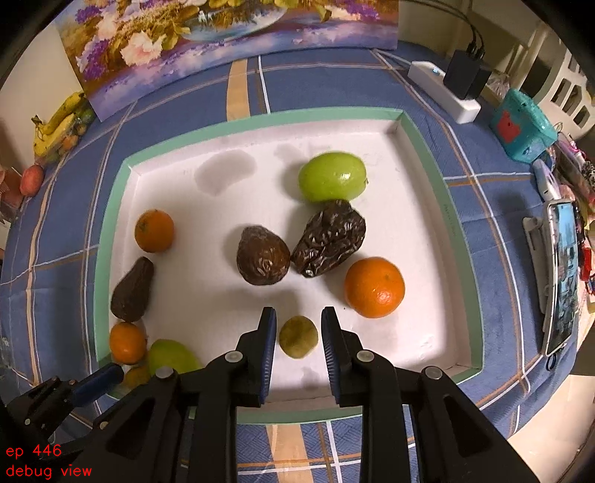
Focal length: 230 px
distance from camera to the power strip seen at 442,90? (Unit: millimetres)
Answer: 190 millimeters.
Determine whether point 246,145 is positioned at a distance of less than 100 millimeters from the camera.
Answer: No.
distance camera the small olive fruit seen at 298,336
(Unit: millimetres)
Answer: 129 millimeters.
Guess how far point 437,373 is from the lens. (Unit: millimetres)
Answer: 60 millimeters.
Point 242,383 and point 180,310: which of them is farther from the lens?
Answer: Point 180,310.
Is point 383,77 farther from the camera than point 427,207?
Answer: Yes.
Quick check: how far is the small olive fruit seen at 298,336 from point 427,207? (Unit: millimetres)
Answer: 142 millimeters.
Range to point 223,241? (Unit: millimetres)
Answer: 167 millimeters.
